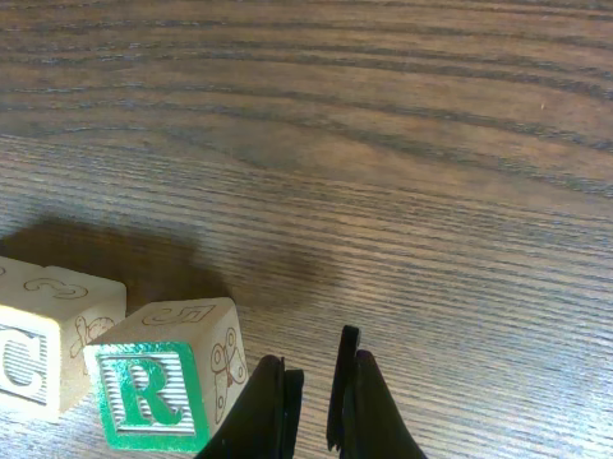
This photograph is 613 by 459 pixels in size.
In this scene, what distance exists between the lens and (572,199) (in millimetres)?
103

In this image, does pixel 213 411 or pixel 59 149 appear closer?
pixel 213 411

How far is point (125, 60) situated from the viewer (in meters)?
0.115

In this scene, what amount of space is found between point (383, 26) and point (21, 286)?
12.1 centimetres

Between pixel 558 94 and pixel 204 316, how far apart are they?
10.5 cm

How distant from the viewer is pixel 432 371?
0.388 ft

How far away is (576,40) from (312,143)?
0.215ft

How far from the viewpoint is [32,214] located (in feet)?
0.427

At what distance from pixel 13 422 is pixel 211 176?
12.5 cm

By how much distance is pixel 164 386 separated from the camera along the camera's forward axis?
9.9 centimetres

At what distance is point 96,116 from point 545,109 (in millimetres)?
121

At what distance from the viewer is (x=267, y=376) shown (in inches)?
3.02

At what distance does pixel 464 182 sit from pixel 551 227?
0.079 ft

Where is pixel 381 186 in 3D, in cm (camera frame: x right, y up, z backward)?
(2.0, 1.1, -11.0)

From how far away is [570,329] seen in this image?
0.110m

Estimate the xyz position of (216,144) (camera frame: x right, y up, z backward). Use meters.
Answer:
(-0.025, 0.024, -0.115)

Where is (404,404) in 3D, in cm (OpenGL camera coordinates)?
(2.8, -5.1, -12.2)

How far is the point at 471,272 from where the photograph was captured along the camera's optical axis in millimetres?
111

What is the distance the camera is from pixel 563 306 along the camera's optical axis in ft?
0.357
